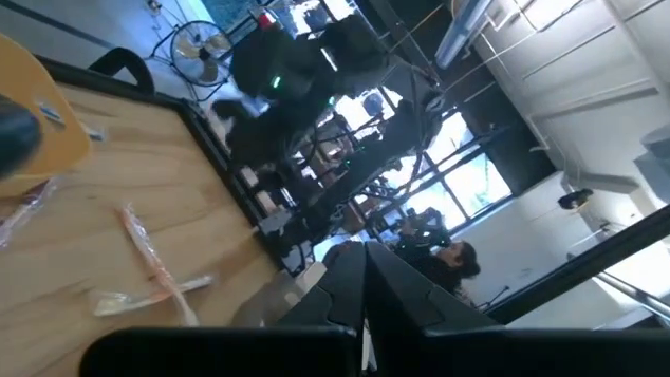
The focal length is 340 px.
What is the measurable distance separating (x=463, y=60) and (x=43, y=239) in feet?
16.567

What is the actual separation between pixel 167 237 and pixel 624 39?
350.2 cm

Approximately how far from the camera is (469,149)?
4.633 metres

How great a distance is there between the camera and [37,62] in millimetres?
338

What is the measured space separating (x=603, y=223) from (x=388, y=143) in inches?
197.76

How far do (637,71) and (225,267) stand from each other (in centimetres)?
354.4

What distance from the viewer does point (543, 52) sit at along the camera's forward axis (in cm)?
355.1

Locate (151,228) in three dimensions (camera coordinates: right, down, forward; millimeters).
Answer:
(-250, 55, 465)

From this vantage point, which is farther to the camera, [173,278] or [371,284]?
[173,278]

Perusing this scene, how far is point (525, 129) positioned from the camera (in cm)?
461.1

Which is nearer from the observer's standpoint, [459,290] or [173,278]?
[173,278]

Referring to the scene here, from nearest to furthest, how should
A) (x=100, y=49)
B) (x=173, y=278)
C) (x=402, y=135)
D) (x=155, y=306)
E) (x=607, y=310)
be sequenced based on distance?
(x=155, y=306) → (x=173, y=278) → (x=402, y=135) → (x=100, y=49) → (x=607, y=310)

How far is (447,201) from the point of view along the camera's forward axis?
4731mm

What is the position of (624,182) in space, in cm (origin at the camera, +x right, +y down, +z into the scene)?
(311.1, -6.8, 362.2)

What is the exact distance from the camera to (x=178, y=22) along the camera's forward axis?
12.526 feet

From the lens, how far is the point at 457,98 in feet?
15.248

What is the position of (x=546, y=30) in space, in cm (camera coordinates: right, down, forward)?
(207.6, -155.3, 331.7)

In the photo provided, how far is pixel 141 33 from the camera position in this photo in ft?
10.024

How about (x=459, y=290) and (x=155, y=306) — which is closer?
(x=155, y=306)

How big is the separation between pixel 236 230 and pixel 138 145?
0.225 m

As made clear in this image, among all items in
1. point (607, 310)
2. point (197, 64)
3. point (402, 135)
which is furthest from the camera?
point (607, 310)

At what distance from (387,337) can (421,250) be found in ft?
7.914

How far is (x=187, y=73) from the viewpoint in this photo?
10.492ft
